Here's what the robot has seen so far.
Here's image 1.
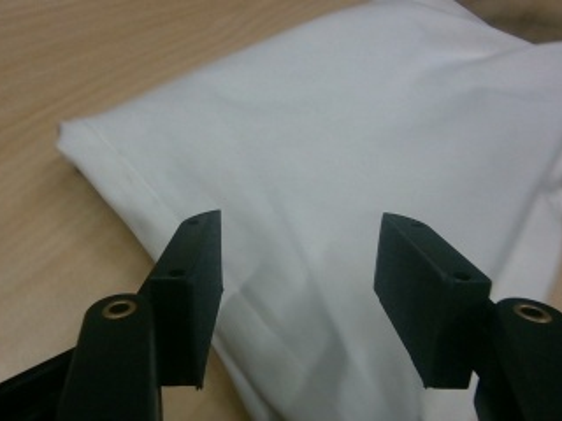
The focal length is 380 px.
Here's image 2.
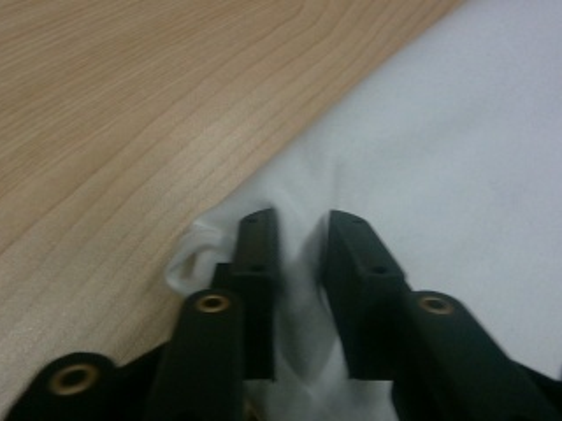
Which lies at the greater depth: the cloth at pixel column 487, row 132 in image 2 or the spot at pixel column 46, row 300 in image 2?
cloth at pixel column 487, row 132 in image 2
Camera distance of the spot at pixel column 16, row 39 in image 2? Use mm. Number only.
142
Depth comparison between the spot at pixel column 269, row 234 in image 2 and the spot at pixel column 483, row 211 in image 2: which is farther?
spot at pixel column 483, row 211 in image 2
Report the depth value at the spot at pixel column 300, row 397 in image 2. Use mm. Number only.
83
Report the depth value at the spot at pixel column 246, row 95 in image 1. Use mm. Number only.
197
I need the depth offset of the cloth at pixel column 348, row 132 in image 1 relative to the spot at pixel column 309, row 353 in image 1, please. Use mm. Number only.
95
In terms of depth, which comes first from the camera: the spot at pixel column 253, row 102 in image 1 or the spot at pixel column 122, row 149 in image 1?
spot at pixel column 122, row 149 in image 1
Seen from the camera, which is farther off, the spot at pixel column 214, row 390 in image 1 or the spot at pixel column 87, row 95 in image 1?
spot at pixel column 87, row 95 in image 1
